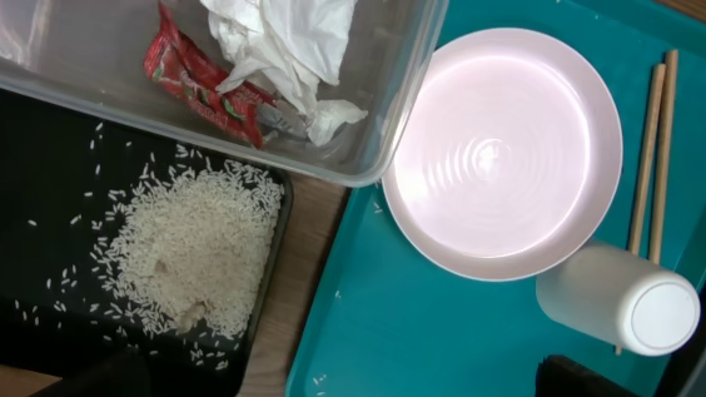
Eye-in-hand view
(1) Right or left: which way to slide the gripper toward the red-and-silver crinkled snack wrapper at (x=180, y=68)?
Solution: Left
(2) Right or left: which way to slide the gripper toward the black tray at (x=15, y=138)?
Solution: Left
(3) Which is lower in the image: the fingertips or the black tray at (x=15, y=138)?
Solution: The fingertips
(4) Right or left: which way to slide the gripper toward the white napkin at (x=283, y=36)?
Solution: Left
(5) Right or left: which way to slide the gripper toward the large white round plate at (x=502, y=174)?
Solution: Right
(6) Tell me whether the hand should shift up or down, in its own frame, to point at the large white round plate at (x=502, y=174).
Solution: Down
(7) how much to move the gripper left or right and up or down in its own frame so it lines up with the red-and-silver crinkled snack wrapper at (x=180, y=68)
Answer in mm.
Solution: Left by 100 mm, up by 50 mm
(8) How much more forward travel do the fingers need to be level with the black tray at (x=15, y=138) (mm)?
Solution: Approx. 219 mm
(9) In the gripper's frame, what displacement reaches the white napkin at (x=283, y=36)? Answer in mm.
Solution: Left by 38 mm, up by 67 mm, forward by 203 mm
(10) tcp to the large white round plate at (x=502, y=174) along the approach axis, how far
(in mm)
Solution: Approx. 237 mm
